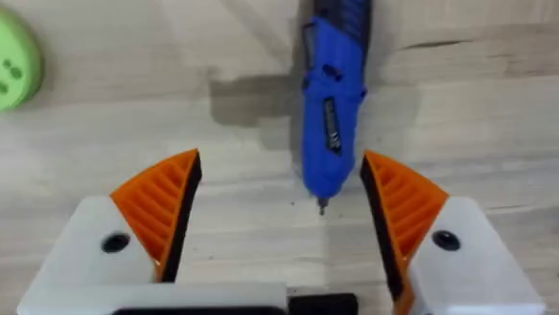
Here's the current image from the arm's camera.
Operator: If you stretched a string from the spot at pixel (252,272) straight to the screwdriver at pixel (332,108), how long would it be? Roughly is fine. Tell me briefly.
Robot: Roughly 218 mm in a straight line.
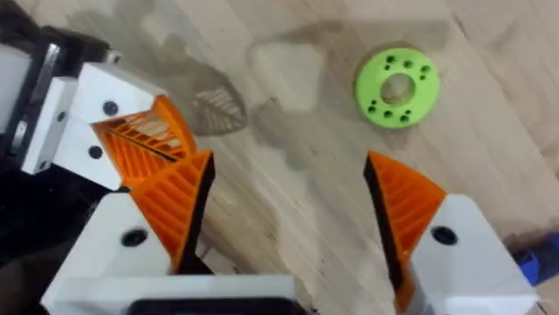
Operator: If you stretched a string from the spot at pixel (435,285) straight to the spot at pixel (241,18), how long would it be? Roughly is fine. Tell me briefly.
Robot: Roughly 345 mm in a straight line.
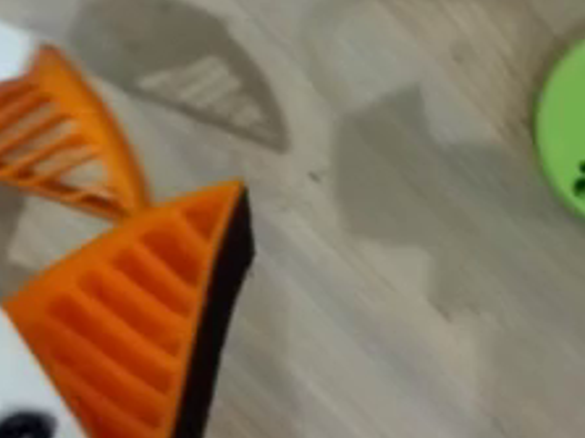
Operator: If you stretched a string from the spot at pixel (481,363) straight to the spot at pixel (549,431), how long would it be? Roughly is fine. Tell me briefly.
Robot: Roughly 46 mm in a straight line.
